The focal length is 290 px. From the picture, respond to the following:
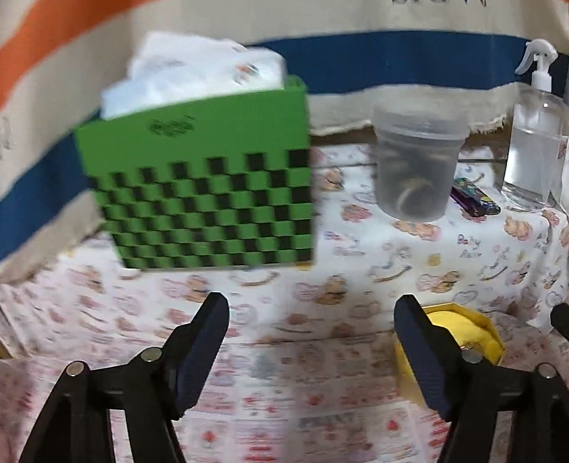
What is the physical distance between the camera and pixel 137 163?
17.8 centimetres

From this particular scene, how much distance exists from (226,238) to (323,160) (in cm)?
16.2

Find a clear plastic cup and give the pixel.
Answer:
(415,162)

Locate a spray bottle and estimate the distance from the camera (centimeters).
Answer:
(536, 134), 22.7 centimeters

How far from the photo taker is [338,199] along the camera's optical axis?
0.304 m

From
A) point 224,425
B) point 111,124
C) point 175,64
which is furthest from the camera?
point 224,425

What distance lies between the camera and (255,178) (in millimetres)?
186

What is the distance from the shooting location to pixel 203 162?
0.587 ft

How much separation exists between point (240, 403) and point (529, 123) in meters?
0.452

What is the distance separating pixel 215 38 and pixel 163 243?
0.198 metres

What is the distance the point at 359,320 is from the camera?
0.295 m

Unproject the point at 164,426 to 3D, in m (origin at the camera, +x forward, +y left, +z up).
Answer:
(0.049, 0.028, -0.044)

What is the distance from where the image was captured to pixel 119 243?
0.712 feet

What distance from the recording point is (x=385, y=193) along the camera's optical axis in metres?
0.266

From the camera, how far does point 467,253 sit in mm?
245

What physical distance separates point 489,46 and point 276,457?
1.497ft

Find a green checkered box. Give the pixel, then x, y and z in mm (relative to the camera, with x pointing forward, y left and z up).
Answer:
(203,186), at (188, 55, 30)

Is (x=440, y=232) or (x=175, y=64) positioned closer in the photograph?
(x=175, y=64)

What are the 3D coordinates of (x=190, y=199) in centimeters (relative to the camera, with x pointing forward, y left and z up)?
(19.4, 6.7, 2.2)
